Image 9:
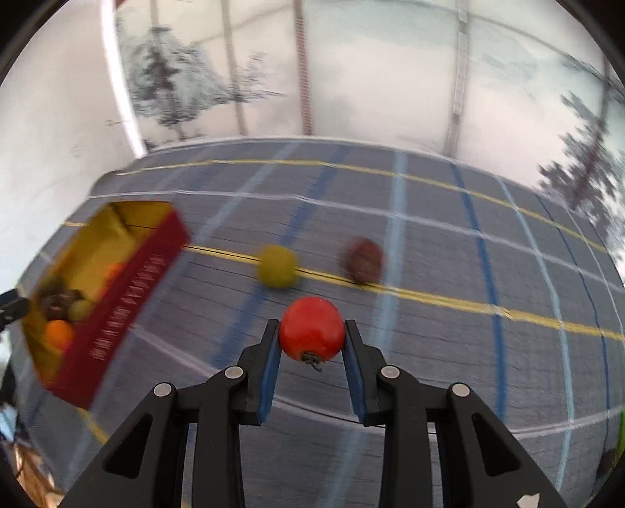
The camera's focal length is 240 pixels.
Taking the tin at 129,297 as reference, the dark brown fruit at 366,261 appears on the right side in the photo.
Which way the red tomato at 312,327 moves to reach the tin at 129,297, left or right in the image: left.
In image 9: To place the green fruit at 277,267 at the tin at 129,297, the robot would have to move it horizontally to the left in the image.
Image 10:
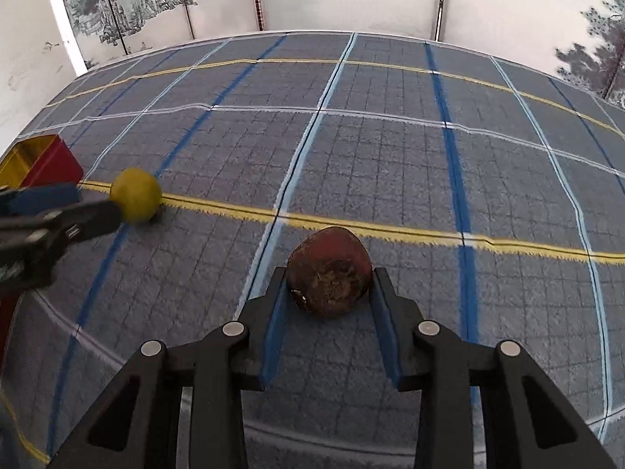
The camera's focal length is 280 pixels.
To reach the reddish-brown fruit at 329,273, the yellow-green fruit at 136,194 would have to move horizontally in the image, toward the right.
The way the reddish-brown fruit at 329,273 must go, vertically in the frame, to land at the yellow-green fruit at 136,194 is up.
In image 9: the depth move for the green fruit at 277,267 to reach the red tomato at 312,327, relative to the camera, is closer
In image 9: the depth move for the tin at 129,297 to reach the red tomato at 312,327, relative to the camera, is closer
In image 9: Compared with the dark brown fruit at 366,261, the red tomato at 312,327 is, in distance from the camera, closer.
